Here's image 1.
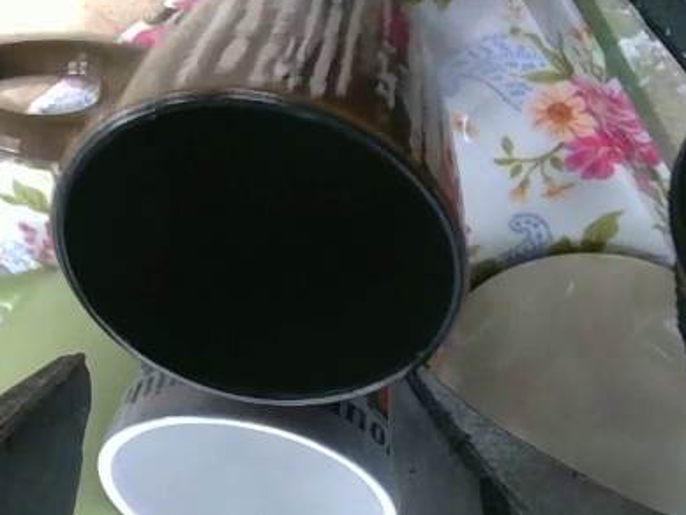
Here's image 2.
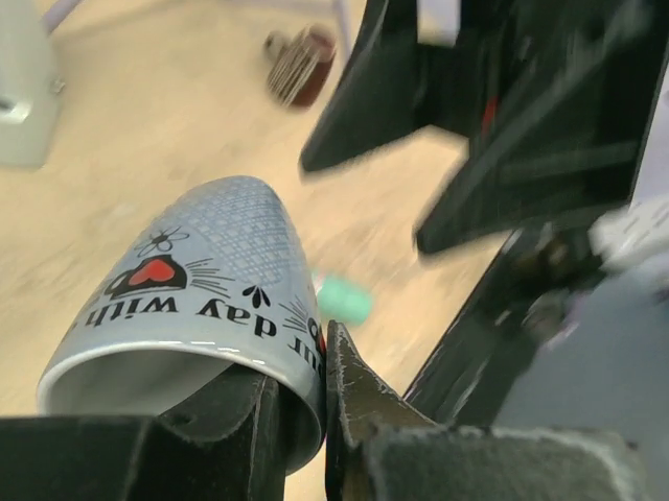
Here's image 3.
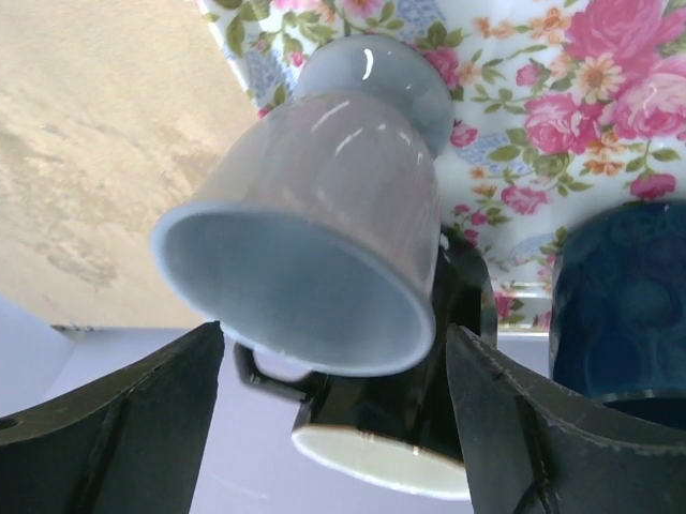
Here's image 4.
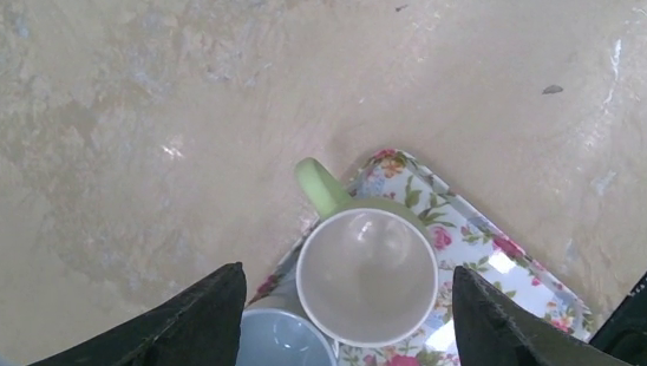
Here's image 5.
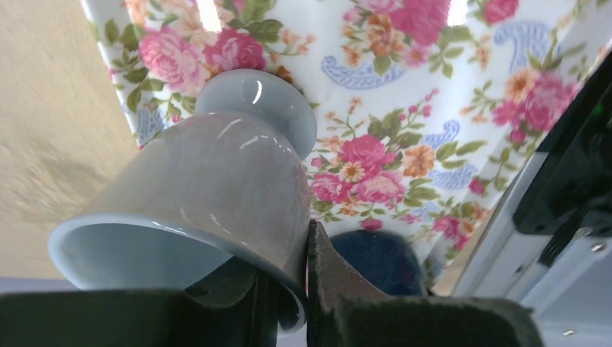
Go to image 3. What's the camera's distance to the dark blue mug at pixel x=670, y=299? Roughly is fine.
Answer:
That's 0.15 m.
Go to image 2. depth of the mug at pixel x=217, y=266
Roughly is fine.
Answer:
Depth: 0.11 m.
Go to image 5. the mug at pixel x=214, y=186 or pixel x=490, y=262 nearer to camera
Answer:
That would be the mug at pixel x=214, y=186.
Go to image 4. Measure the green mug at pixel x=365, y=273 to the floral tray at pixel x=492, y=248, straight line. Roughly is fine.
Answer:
Best guess: 0.12 m.
